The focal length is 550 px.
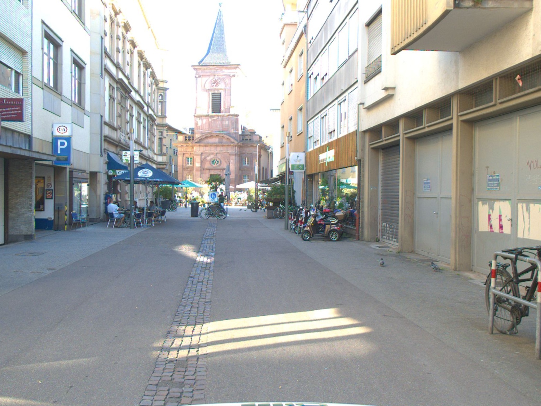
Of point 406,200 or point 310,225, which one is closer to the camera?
point 406,200

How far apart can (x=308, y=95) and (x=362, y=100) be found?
1303 cm

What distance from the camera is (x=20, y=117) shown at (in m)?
14.7

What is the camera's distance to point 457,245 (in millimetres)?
11959

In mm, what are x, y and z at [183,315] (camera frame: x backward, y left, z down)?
(-7328, 1168, 1448)

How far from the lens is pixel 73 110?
23.5 meters

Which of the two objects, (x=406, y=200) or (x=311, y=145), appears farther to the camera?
(x=311, y=145)

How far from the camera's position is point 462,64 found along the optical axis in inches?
451

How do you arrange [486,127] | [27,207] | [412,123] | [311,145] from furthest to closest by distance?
[311,145]
[27,207]
[412,123]
[486,127]

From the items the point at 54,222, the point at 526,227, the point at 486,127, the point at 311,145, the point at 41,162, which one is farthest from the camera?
the point at 311,145

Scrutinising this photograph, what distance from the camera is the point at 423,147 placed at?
49.6 feet

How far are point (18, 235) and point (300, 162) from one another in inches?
669

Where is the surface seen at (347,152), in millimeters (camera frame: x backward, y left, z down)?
(-21240, -2979, -1883)

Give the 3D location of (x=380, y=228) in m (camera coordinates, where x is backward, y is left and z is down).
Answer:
(-19.02, -3.80, 0.84)

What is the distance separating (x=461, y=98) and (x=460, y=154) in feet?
3.72

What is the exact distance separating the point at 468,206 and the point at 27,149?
13750 mm

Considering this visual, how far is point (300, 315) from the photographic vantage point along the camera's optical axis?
742 centimetres

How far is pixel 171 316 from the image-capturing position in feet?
24.0

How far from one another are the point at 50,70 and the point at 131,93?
56.2ft

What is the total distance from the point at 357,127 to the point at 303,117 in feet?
44.3

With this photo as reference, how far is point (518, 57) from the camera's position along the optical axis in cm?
932

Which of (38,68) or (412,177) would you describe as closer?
(412,177)

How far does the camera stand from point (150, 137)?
51164 millimetres
